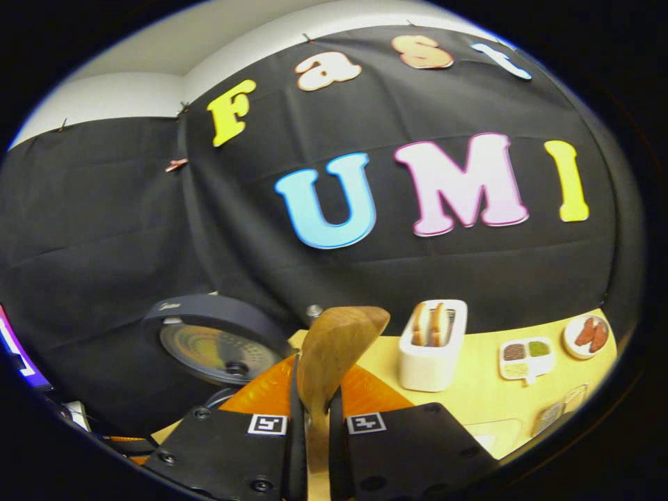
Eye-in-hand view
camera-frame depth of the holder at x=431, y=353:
15 inches
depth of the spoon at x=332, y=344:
3 inches
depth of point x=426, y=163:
23 inches
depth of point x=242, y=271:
35 inches
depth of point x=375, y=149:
25 inches
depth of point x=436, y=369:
14 inches
